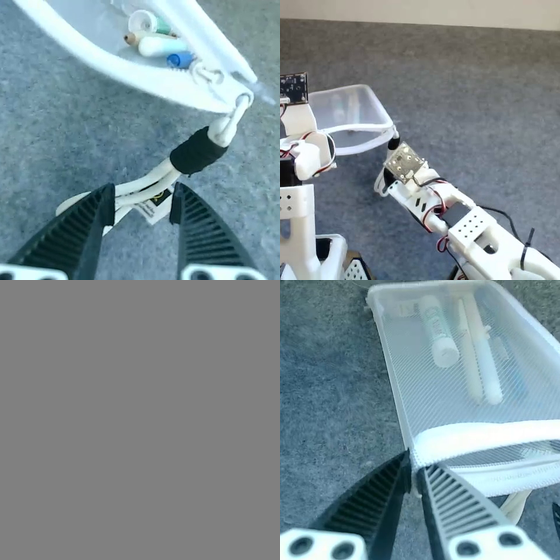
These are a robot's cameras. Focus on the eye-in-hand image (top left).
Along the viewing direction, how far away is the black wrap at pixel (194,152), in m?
Around 0.132 metres.
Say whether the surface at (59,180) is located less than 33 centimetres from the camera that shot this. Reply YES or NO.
YES.
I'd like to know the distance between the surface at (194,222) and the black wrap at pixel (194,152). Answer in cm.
Around 4.1 centimetres.
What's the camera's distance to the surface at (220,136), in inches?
Around 4.8 inches.
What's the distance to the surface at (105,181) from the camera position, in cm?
Around 18.8 centimetres.
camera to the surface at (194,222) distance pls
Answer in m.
Around 0.099 metres.
